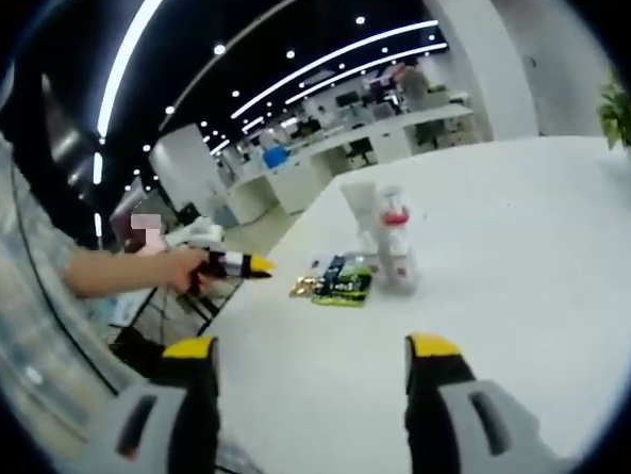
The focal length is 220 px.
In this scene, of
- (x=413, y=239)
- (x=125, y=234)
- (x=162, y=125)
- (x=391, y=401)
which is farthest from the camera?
(x=162, y=125)

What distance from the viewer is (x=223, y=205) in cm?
409.2

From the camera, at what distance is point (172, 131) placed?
3.637 metres

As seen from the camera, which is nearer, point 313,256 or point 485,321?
point 485,321

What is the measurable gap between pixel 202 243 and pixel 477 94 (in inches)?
113.67

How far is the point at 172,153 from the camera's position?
11.775 ft

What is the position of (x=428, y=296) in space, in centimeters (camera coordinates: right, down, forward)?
(18.2, 9.5, 31.7)

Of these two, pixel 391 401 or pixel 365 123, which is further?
pixel 365 123

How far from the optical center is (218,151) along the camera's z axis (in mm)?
4664

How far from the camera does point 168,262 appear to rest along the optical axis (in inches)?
13.62

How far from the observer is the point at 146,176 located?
3.961 m

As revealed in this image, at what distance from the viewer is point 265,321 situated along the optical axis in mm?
441

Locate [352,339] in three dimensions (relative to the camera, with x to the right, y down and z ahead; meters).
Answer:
(0.058, 0.159, 0.318)

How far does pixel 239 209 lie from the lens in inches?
141.90

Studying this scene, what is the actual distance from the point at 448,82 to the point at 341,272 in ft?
19.352

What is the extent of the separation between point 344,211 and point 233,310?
0.462m

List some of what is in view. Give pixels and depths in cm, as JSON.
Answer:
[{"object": "sachets", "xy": [338, 282], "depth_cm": 44.1}, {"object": "red-collared bottle", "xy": [397, 247], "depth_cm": 30.8}, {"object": "taller bottle", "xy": [361, 209], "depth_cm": 34.4}]

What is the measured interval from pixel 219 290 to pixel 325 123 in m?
5.104
